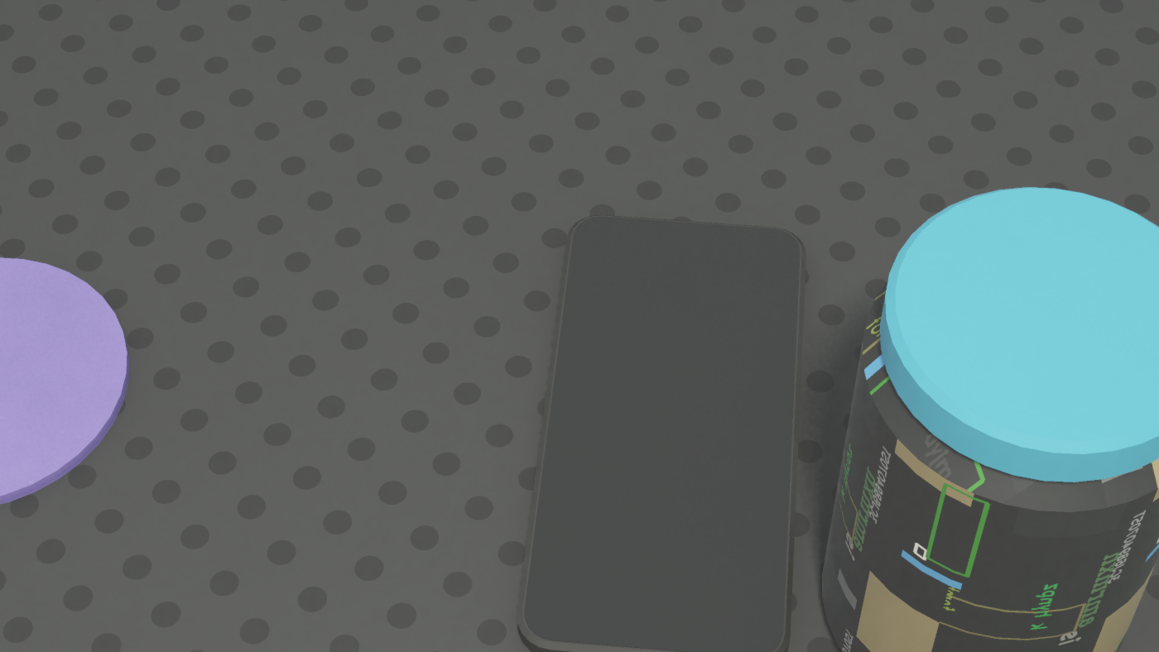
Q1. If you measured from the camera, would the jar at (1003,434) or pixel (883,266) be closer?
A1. the jar at (1003,434)

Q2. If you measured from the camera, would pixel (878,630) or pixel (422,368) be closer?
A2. pixel (878,630)

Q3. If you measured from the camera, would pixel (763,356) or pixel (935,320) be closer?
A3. pixel (935,320)

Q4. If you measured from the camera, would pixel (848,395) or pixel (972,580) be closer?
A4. pixel (972,580)

